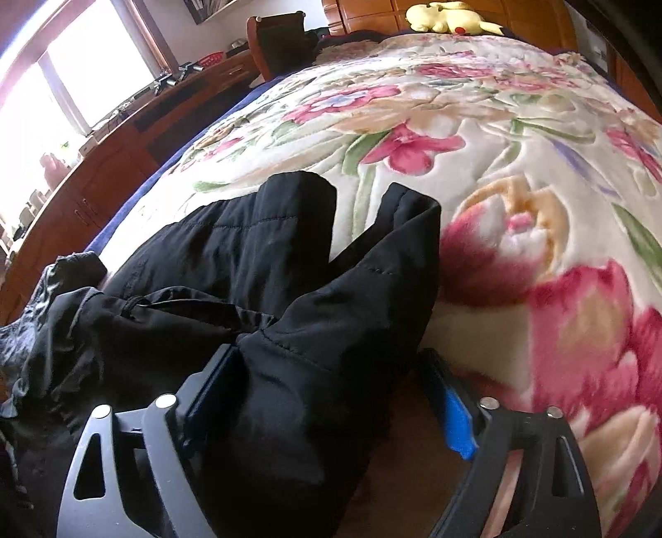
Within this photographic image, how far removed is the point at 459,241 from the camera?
126 mm

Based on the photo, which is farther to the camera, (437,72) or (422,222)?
(437,72)

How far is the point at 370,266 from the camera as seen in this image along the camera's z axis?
96 mm

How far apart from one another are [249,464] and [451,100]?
1.203 feet

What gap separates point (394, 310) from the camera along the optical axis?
0.284 ft

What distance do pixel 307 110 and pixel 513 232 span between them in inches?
14.03

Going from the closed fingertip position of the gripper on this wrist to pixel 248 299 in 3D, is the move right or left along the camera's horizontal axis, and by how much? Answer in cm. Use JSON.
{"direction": "left", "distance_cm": 4.2}

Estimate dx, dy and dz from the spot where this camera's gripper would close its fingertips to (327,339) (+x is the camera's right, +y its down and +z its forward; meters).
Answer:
(-0.002, -0.019, -0.048)

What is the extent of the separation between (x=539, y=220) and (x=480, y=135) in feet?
0.343

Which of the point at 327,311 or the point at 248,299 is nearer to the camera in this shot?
the point at 327,311

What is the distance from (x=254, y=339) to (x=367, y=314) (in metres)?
0.044

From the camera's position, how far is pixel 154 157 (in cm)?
84.3

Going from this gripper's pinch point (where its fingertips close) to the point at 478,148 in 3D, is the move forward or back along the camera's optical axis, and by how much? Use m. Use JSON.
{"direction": "forward", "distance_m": 0.029}

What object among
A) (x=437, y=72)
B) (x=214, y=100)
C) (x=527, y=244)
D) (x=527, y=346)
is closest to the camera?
(x=527, y=346)

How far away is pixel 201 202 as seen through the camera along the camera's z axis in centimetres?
24.9

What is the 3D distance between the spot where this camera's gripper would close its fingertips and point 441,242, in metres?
0.082

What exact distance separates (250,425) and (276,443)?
1.2cm

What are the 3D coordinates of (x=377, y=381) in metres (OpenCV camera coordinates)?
(0.016, 0.033, 0.081)

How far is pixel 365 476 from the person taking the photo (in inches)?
3.18

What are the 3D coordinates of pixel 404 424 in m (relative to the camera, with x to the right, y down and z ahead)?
(0.030, 0.056, 0.090)

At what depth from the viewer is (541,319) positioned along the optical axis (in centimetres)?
8.9

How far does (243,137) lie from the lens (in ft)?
1.172

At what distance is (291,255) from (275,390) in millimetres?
65

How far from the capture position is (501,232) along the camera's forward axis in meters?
0.117

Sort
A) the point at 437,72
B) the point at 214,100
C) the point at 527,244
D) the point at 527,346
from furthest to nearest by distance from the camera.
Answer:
the point at 214,100 → the point at 437,72 → the point at 527,244 → the point at 527,346

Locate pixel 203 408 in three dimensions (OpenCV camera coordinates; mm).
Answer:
(-39, 39, 68)

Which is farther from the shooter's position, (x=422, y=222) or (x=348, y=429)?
(x=422, y=222)
